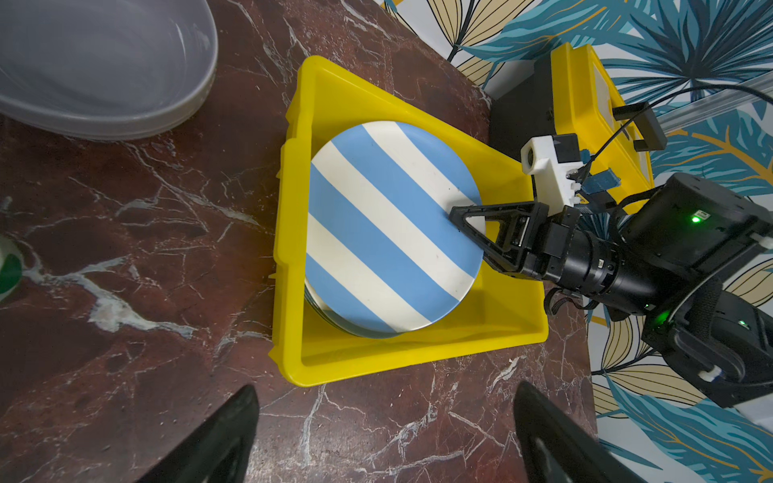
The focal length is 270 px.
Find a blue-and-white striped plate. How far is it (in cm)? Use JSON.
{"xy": [385, 225], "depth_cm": 28.1}
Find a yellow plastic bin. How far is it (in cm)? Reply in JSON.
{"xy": [418, 355], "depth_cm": 24.0}
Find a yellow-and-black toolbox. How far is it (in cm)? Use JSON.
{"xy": [585, 104], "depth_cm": 40.9}
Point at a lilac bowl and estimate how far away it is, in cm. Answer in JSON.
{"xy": [105, 63], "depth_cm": 22.3}
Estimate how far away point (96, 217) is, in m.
0.21
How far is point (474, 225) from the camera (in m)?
0.29
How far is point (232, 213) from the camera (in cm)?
26.1
